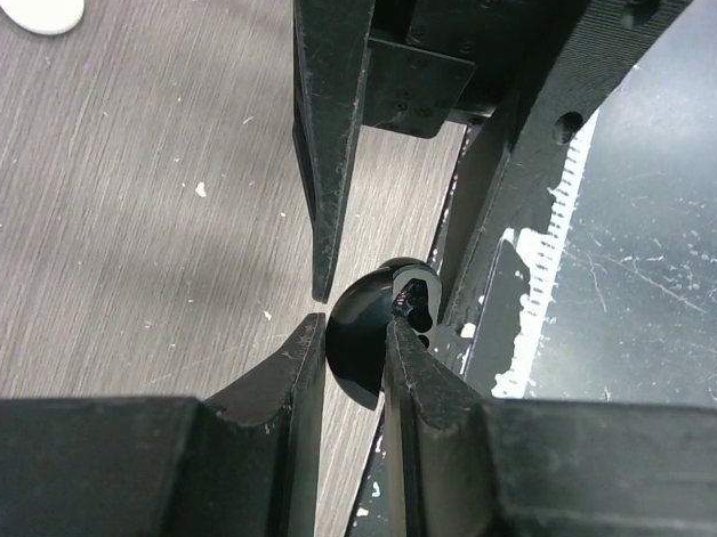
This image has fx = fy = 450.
What's the range from the camera to point (397,328)? Tell me briefly.
=> 4.9 in or so.
What's the range from the camera to point (353,396)? Tell me briefly.
=> 5.7 in or so.
What's the range from the camera to point (351,388)? Tell me briefly.
=> 5.6 in or so.
